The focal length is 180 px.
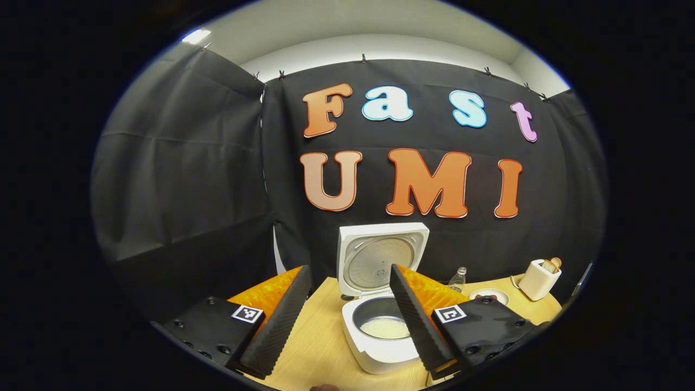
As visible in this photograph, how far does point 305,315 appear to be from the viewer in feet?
1.589

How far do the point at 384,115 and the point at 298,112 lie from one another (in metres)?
0.461

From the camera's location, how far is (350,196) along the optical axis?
77.1 cm

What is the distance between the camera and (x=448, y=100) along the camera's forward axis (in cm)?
58.1

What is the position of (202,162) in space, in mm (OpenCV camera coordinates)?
(-577, -161, 501)

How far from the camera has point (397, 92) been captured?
651 millimetres

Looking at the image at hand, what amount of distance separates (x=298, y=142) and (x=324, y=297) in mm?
850

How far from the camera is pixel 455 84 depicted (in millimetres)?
552

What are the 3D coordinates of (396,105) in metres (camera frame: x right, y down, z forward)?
(0.220, -0.475, 0.662)

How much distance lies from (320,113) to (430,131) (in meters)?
0.537

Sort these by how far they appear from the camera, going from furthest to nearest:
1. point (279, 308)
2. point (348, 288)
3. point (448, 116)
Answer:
1. point (448, 116)
2. point (348, 288)
3. point (279, 308)

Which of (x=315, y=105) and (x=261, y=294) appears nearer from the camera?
(x=261, y=294)

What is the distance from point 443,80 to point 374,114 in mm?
443

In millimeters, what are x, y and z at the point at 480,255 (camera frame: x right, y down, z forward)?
(631, 313, 603)

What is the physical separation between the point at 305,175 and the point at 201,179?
502 millimetres

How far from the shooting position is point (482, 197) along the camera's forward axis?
0.588 meters

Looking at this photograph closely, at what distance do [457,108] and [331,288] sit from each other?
1111 millimetres

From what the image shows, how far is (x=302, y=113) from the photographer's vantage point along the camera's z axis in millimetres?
802

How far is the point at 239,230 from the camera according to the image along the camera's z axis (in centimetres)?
67.6

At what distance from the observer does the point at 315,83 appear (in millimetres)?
765

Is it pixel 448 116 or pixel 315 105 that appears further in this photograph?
pixel 315 105

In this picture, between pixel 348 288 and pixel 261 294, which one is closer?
pixel 261 294

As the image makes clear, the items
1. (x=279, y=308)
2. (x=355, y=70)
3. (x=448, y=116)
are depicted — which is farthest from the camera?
(x=355, y=70)
